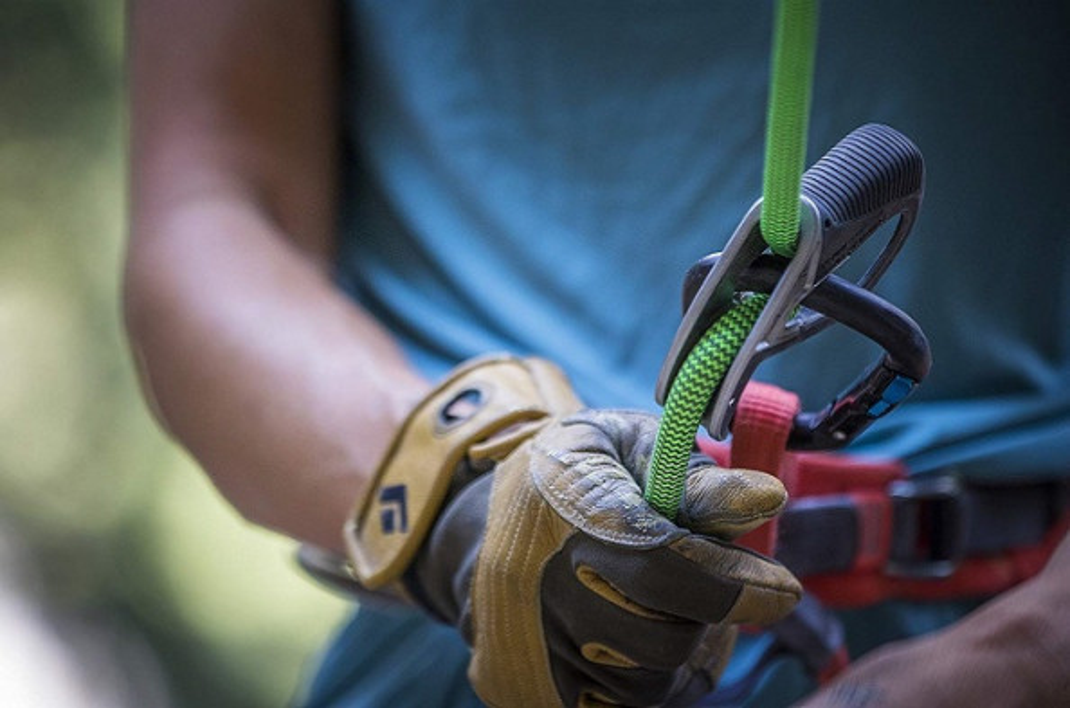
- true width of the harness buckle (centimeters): 3.7
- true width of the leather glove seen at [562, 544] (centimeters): 10.7
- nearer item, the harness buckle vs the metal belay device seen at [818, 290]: metal belay device
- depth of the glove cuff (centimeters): 89.9
